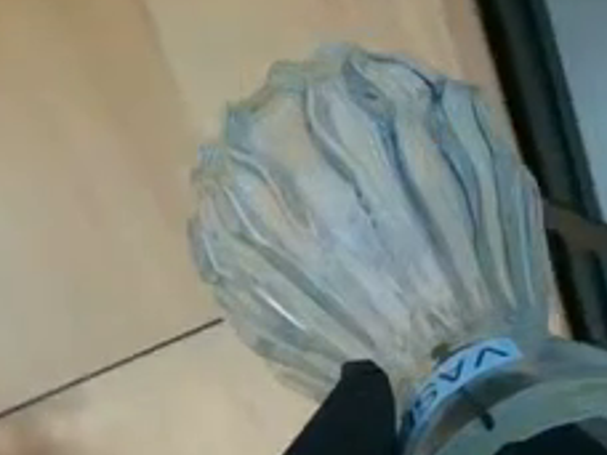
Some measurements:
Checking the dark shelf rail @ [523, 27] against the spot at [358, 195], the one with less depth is the spot at [358, 195].
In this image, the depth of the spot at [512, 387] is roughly 0.10 m.
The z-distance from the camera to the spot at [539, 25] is 0.31 m.
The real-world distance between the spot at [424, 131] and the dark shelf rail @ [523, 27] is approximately 0.20 m.
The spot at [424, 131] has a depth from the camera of 0.12 m.
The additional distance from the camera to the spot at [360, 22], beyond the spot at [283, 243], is 0.15 m.
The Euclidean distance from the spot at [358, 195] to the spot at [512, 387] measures 0.04 m.
